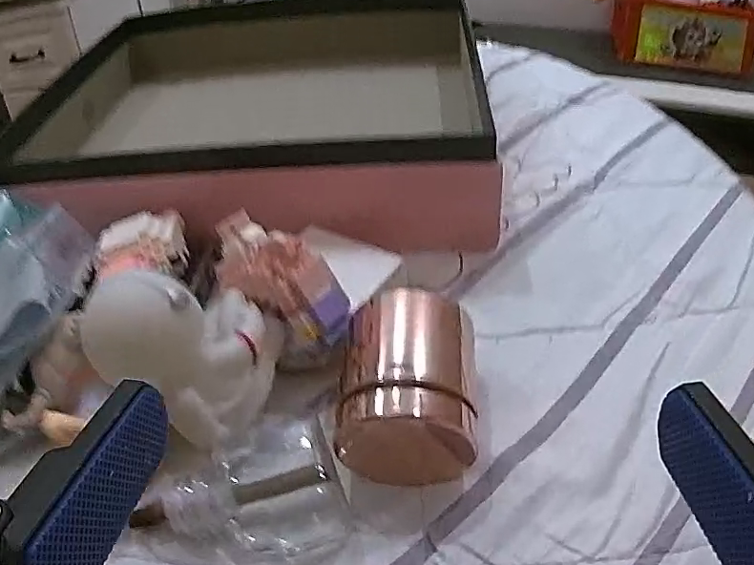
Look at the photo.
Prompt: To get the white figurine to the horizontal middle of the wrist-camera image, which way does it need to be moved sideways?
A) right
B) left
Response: A) right

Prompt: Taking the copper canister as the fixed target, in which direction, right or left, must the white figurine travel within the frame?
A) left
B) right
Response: B) right

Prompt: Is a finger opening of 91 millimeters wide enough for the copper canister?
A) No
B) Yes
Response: B) Yes

